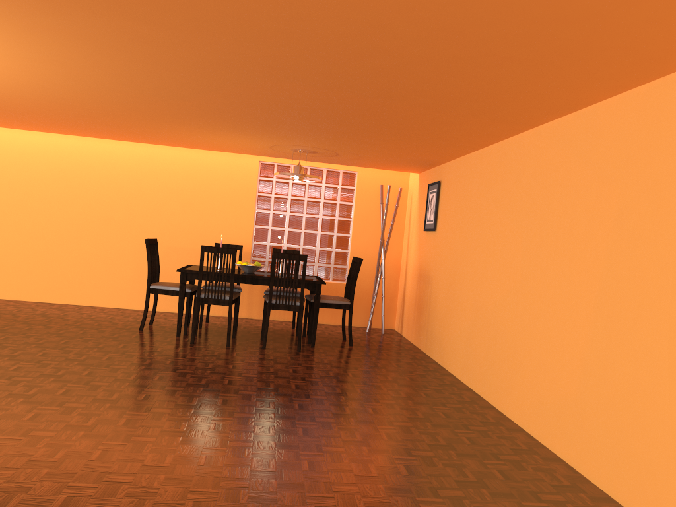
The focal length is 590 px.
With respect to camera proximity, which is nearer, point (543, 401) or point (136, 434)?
point (136, 434)

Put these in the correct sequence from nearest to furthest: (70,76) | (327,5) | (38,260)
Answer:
(327,5)
(70,76)
(38,260)

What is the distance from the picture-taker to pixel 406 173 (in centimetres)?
654

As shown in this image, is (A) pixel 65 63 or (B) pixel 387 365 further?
(B) pixel 387 365

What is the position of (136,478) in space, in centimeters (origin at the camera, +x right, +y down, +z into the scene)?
(-74, 83, 216)

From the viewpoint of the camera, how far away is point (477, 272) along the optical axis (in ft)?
13.7

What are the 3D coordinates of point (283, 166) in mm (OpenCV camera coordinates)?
(-594, -955, 6390)

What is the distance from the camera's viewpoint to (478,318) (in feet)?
13.3

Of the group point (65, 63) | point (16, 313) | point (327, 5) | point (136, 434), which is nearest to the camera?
point (327, 5)

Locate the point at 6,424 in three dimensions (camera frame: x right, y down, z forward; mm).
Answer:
(-1461, 753, 2583)

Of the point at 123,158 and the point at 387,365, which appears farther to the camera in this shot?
the point at 123,158

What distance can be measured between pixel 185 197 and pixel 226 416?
374 centimetres

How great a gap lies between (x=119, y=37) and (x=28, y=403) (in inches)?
71.2

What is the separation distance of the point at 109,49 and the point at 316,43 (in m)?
1.03

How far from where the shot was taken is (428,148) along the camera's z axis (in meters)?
4.50

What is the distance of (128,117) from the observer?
4.39 metres

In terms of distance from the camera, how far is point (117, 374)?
3.58 meters

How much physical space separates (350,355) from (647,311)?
287cm

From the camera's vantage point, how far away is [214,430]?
2760mm

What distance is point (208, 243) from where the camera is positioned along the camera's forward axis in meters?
6.31

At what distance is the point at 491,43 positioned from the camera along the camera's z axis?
2141mm

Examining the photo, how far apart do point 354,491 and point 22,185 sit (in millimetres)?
5338

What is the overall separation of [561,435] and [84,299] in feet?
16.6
